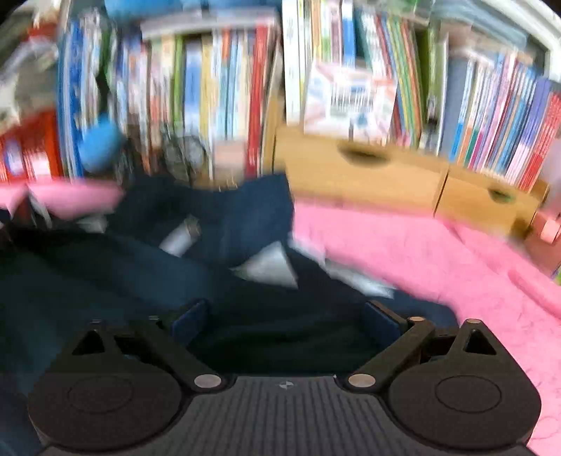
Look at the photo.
Depth estimate for the point at 149,87, please. Roughly is fine. -> 304 millimetres.
In terms of distance to the camera, which is greater: the point at 165,328 or the point at 307,288? -> The point at 307,288.
Are the camera and the point at 477,222 separated by more than 200 millimetres? True or false? -> True.
